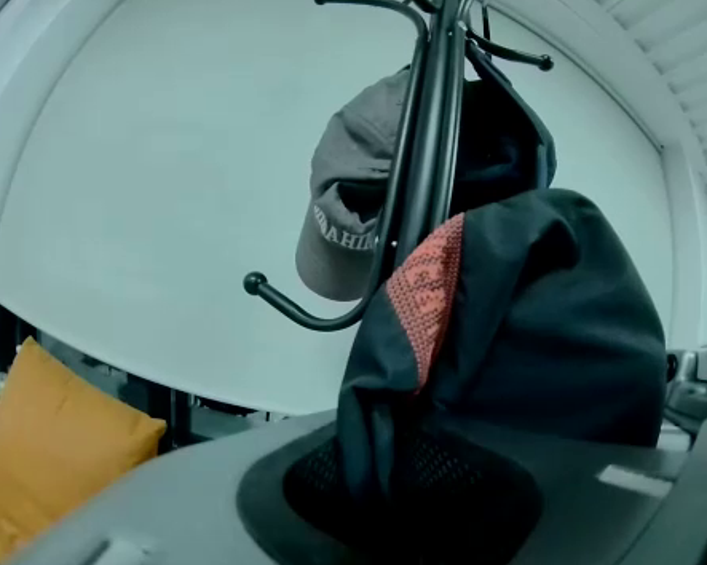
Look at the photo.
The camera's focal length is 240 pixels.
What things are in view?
A black coat rack, a grey cap, a dark cap, dark fabric with a red patterned patch, a yellow-orange cushion and part of a grey and black gripper.
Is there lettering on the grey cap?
Yes, pale lettering.
What is the distance between the point at <254, 106> and the grey cap near <350, 213>, measured point to point (centimeters)? Tell me briefly.
approx 58.4 centimeters
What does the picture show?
A wide-angle view of a black coat rack with caps and dark fabric on it, in front of a pale wall, with a yellow-orange cushion to the left.
